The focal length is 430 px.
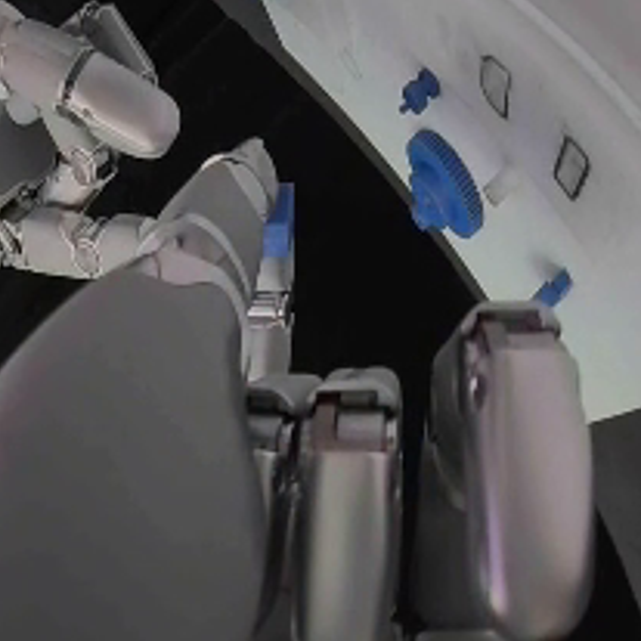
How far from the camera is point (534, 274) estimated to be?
22.2 centimetres

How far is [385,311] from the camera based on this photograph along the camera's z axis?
579 mm

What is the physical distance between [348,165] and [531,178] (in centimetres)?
51.0

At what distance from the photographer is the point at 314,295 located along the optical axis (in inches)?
24.88

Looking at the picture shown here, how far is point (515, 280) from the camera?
0.249 meters

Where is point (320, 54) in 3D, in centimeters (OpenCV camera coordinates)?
(0.8, -16.7, 31.2)

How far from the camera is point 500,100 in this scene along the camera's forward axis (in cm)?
15.4

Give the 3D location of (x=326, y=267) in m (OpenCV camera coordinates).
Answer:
(0.010, -0.063, 0.633)

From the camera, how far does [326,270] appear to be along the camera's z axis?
0.633m

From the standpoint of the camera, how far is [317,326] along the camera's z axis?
24.34 inches

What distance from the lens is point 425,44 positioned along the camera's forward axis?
178 millimetres

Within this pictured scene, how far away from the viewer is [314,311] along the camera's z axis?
62.6 centimetres

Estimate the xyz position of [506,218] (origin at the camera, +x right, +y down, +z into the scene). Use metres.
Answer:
(0.101, -0.042, 0.219)

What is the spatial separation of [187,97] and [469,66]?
812 millimetres
